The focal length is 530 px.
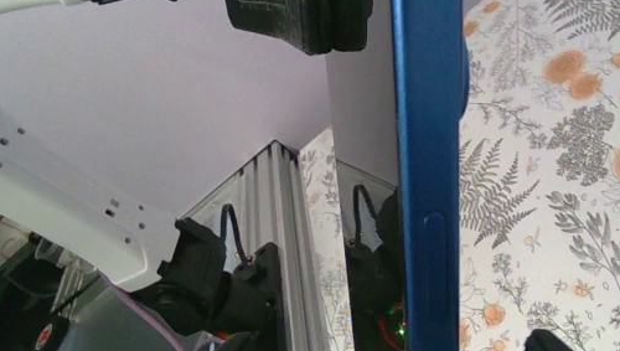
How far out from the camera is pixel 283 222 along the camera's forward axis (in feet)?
2.239

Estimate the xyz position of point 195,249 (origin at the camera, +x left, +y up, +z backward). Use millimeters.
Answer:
(105, -70, -518)

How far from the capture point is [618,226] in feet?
1.177

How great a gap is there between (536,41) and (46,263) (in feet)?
4.273

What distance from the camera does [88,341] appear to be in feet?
2.901

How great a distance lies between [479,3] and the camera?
653 millimetres

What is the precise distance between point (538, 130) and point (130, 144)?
581 millimetres

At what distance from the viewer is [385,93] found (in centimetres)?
6.9

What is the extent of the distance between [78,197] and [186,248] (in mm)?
105

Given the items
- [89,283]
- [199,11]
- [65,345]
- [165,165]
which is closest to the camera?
[199,11]

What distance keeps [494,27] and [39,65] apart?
1.872ft

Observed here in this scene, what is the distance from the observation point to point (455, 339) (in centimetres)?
7.6

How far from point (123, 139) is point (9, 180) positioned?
40.1 centimetres

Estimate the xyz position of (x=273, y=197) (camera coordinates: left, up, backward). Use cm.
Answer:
(4.7, -3.0, -73.8)

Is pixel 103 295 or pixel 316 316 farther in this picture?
pixel 103 295

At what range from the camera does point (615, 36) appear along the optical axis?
46.0cm

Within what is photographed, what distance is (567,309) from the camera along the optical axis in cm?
35.4

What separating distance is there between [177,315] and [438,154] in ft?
1.590

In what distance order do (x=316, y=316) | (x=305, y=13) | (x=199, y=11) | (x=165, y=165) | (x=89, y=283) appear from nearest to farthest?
(x=305, y=13)
(x=316, y=316)
(x=199, y=11)
(x=165, y=165)
(x=89, y=283)

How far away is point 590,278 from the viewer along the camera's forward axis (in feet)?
1.161

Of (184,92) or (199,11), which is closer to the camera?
(199,11)

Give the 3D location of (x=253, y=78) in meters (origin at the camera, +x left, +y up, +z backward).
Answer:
(0.076, 0.135, -0.761)

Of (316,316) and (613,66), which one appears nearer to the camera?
(613,66)
